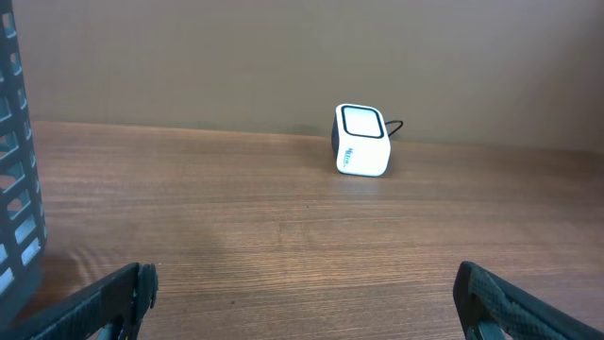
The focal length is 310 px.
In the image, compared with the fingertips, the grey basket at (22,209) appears higher.
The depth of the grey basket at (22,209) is 8.6 inches.
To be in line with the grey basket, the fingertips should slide 7.9 inches to the left.
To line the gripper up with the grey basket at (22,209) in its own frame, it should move 7.9 inches to the left and 1.9 inches down.
